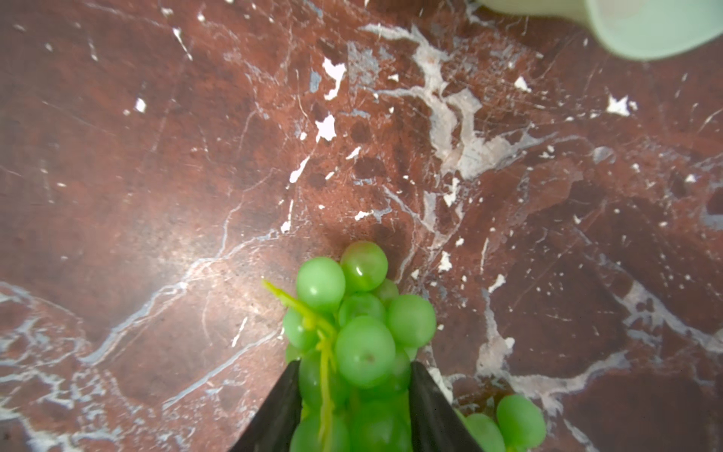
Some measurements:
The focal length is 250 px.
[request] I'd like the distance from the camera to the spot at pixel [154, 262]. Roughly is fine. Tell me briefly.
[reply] Depth: 12 cm.
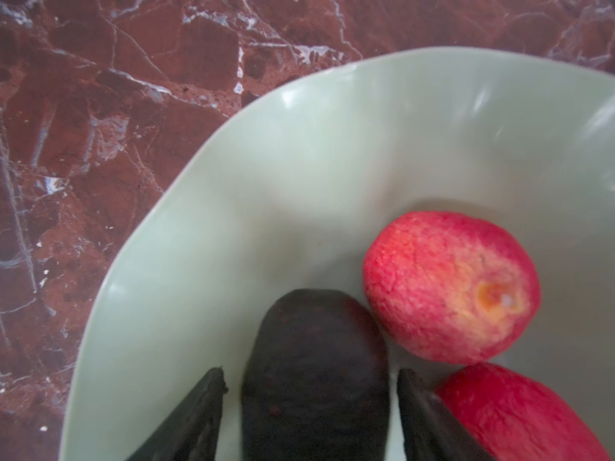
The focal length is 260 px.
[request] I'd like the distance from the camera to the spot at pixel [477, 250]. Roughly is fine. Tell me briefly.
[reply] Depth: 8 cm.
